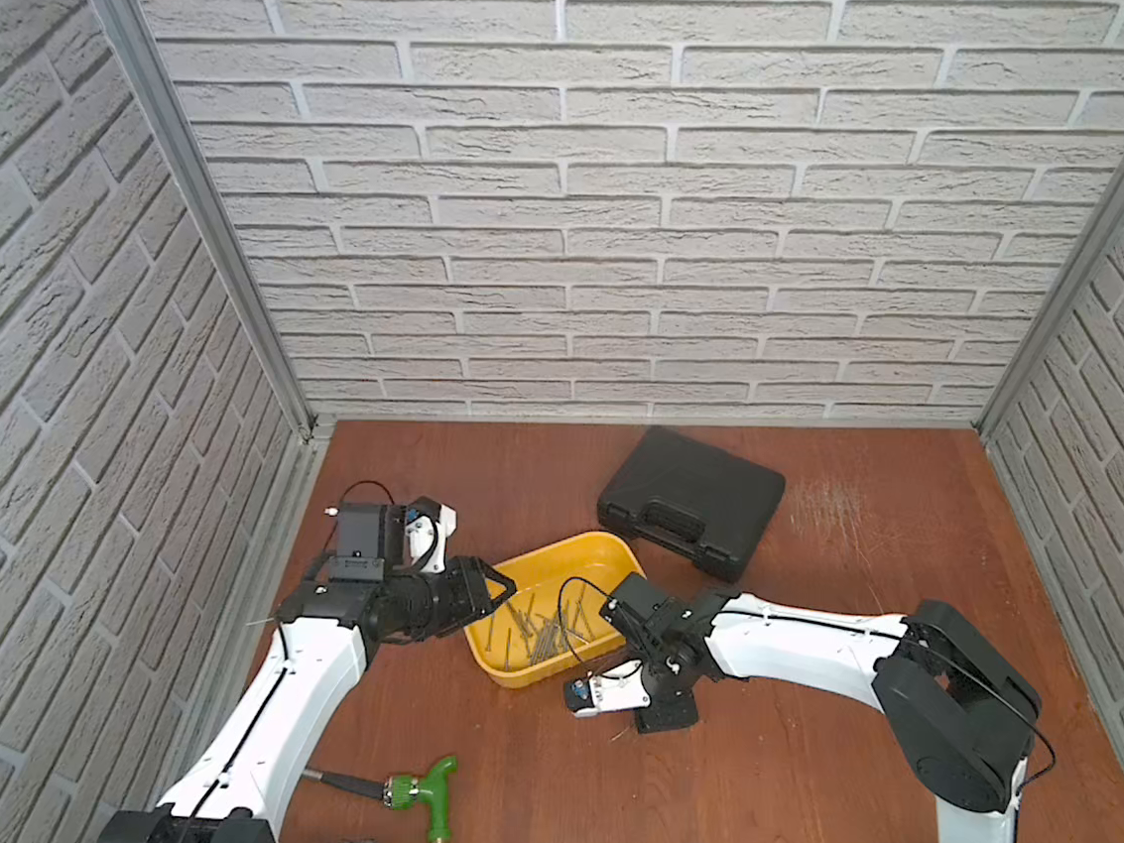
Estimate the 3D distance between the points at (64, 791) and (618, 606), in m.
0.59
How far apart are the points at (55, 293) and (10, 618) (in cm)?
31.3
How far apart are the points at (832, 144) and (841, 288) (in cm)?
22.4
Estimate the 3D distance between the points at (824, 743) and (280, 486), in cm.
92.7
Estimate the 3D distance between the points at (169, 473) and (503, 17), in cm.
67.0
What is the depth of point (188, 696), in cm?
95.5
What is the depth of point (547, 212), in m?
0.98
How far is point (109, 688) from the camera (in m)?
0.80
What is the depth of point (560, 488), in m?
1.14
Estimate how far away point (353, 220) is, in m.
0.98
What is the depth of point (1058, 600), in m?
1.08
